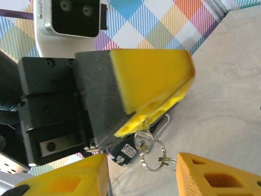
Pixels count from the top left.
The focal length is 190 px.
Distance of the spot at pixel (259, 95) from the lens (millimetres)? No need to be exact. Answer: ~367 mm
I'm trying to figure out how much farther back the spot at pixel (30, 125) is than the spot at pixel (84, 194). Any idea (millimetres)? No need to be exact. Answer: ~54 mm
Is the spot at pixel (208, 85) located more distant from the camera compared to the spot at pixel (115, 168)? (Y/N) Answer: N
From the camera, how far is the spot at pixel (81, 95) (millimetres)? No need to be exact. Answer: ~131 mm
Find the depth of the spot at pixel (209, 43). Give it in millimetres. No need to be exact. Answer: ~653 mm
